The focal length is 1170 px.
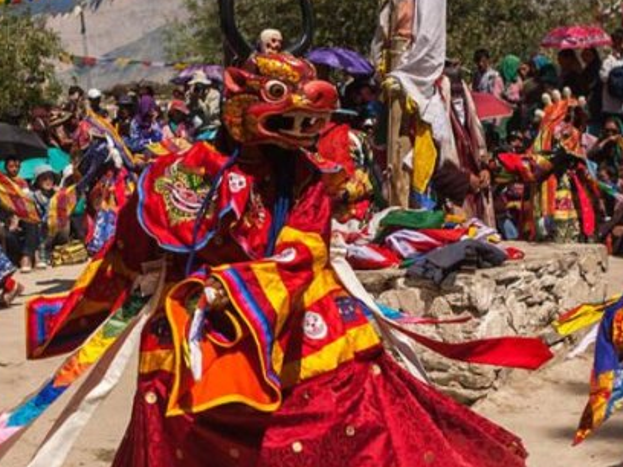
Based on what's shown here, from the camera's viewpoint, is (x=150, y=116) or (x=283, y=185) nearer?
(x=283, y=185)

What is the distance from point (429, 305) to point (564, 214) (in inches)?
177

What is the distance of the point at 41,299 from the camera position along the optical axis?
4.39 m

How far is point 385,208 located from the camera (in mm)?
7733

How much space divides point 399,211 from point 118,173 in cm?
458

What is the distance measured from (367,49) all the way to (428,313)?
21.1 meters

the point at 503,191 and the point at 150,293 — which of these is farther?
the point at 503,191

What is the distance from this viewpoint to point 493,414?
6.52 metres

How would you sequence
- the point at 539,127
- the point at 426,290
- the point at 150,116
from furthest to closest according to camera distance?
the point at 150,116 > the point at 539,127 > the point at 426,290

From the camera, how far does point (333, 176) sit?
13.8ft

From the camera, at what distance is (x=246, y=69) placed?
405 centimetres

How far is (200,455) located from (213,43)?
31.5m

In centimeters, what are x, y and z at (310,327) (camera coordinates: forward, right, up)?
(405, -1, -32)

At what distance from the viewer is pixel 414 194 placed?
7507 mm

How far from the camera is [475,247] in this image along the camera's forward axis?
673cm

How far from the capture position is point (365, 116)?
993cm

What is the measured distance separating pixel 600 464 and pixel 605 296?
2356 mm

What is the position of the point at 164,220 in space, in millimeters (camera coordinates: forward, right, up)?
(4022, -510, 45)

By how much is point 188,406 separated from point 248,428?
0.21 meters

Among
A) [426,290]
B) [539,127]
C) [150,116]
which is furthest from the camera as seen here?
[150,116]

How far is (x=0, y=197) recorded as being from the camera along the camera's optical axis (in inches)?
413

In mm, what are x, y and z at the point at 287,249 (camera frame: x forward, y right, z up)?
(4017, -83, -54)

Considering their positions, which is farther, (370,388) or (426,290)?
(426,290)
